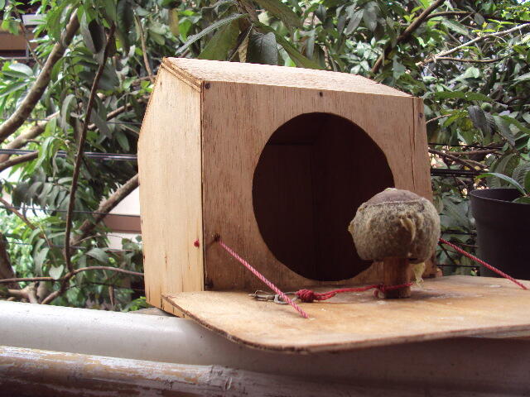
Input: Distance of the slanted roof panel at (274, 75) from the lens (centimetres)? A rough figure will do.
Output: The camera is 80 cm from the slanted roof panel at (274, 75).
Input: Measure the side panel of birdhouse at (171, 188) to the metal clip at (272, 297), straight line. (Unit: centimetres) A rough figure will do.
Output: About 17 cm.
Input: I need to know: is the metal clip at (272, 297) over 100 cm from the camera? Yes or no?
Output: No
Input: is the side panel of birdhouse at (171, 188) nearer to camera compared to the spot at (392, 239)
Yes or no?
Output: No
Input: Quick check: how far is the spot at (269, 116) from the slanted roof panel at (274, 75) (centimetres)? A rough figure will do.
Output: It comes to 6 cm.
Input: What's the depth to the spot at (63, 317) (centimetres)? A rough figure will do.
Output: That's 70 cm.
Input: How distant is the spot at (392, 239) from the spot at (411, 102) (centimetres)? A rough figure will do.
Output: roughly 18 cm
